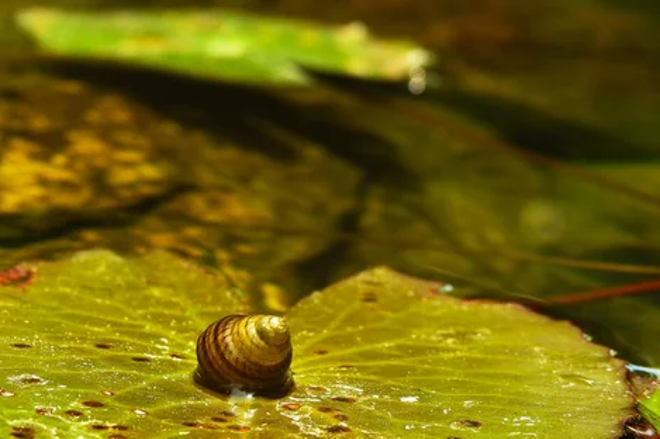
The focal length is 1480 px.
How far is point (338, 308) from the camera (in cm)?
36.0
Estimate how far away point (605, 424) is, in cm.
30.9
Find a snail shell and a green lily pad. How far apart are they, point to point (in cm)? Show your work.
Snail shell: at (245, 355), depth ≈ 30.6 cm
Green lily pad: at (317, 436), depth ≈ 29.7 cm
Difference across the image ≈ 2.1 cm
Depth difference = 30.6 - 29.7 = 0.9 cm
Total distance = sqrt(difference across the image^2 + depth difference^2) = sqrt(2.1^2 + 0.9^2) = 2.3 cm
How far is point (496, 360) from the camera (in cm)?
33.9
